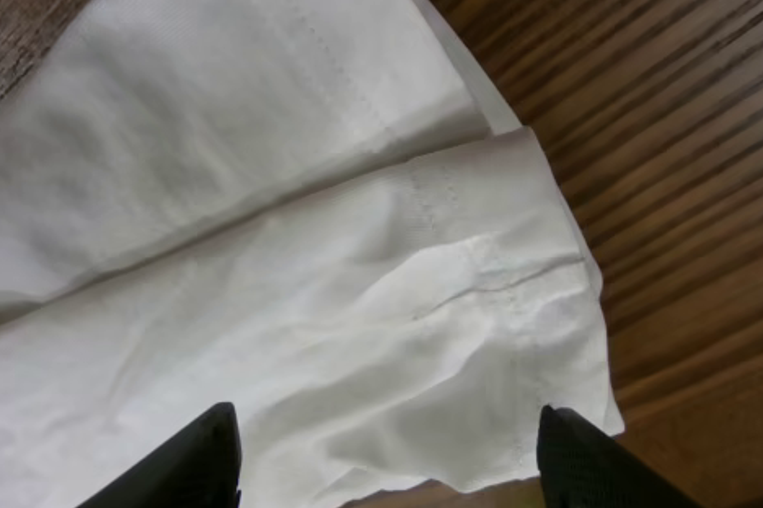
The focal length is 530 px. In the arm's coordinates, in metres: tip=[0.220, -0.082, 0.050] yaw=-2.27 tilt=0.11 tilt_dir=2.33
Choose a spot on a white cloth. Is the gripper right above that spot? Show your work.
White cloth: pixel (370, 303)
Where the gripper would land: (404, 260)
Offset right in the image ~ -0.010 m
Offset up in the image ~ -0.015 m
Image right, in the arm's axes = (cos(yaw), sin(yaw)) = (cos(-2.27), sin(-2.27)) = (-0.644, -0.765)
Image up, in the arm's axes = (-sin(yaw), cos(yaw)) = (0.765, -0.644)
Move = offset right * image right + offset up * image up = -0.010 * (-0.644, -0.765) + (-0.015) * (0.765, -0.644) = (-0.005, 0.017) m
Target = tip + move = (0.220, -0.082) + (-0.005, 0.017) = (0.215, -0.065) m
Length of the move = sqrt((-0.005)**2 + 0.017**2) = 0.018 m
Lined up (within 0.02 m)? 0.018 < 0.02, so yes
